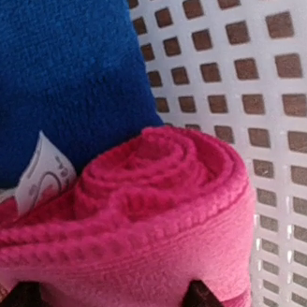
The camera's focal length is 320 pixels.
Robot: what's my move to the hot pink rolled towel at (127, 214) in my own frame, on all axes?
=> Right 4 mm; up 41 mm; back 8 mm
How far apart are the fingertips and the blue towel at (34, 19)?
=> Approx. 86 mm
